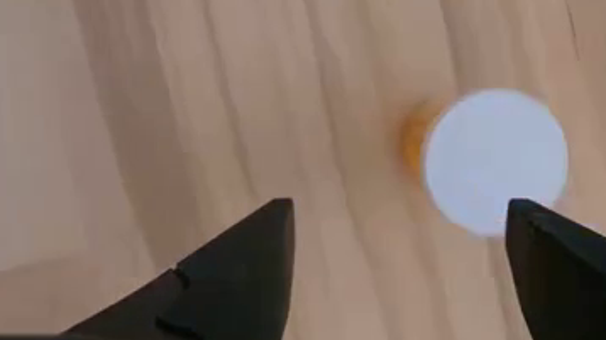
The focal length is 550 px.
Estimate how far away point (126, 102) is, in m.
0.222
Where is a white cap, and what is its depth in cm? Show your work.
Pixel: (496, 158)
Endpoints: (432, 195), (557, 122)
Apparent span = sqrt((557 - 432)^2 + (195 - 122)^2) = 145 px
True span ≈ 4.5 cm
Distance = focal length * true span / apparent span = 550 * 4.5 / 145 = 17.1 cm
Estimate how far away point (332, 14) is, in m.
0.228
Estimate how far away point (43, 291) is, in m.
0.223
